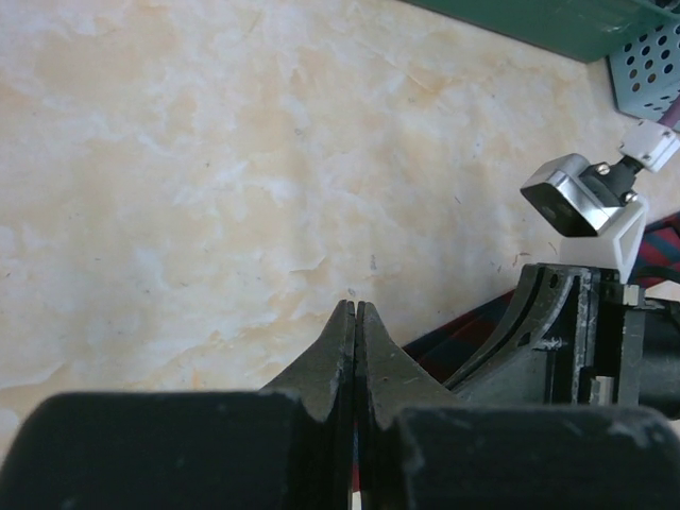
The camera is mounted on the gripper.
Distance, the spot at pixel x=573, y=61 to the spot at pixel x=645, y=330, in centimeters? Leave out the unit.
32.9

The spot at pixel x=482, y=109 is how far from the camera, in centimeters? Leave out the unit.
37.6

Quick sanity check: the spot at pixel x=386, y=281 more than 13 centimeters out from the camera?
Yes

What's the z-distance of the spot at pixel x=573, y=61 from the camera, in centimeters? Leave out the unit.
44.3

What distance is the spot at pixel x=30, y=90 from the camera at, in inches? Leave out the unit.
9.4

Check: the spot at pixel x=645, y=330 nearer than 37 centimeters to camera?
Yes

